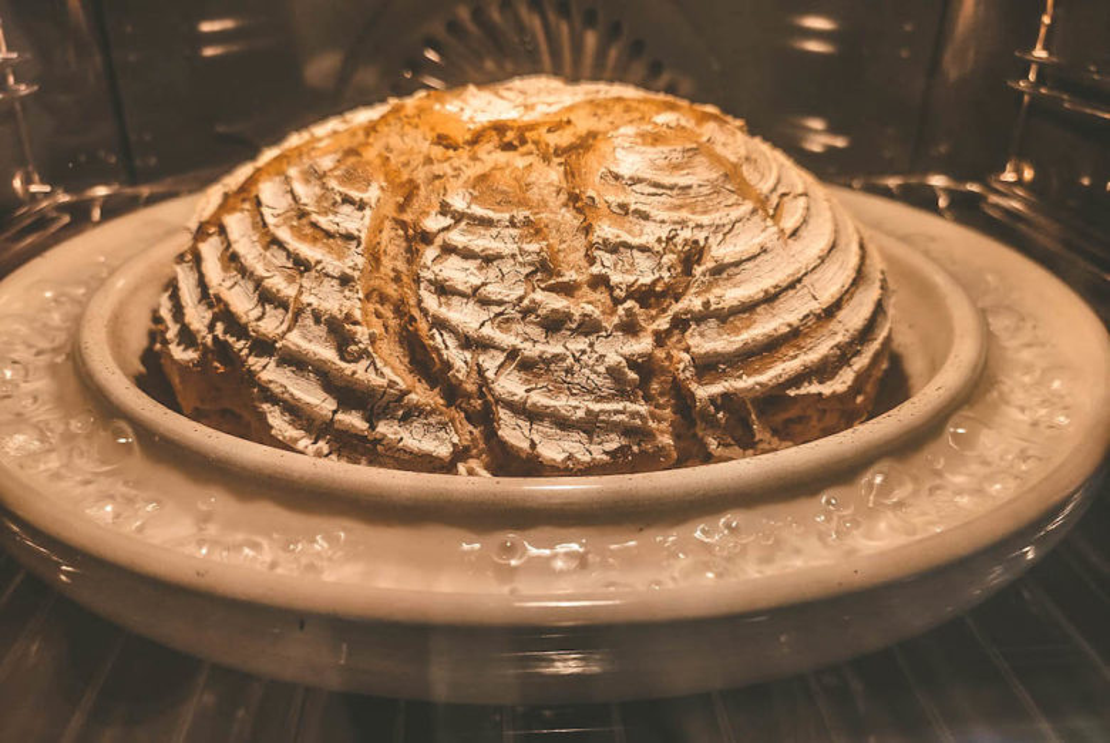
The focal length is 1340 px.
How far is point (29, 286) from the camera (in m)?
0.496
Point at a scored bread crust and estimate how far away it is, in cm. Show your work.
Position in the image: (525, 288)
Opposite edges: (167, 288), (884, 288)
Span in the image = 884 - 167 = 717 px
Actual span: about 22.5 cm
Depth = focal length * actual span / span in the image = 1340 * 22.5 / 717 = 42.1 cm
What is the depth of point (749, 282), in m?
0.423
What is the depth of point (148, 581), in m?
0.339
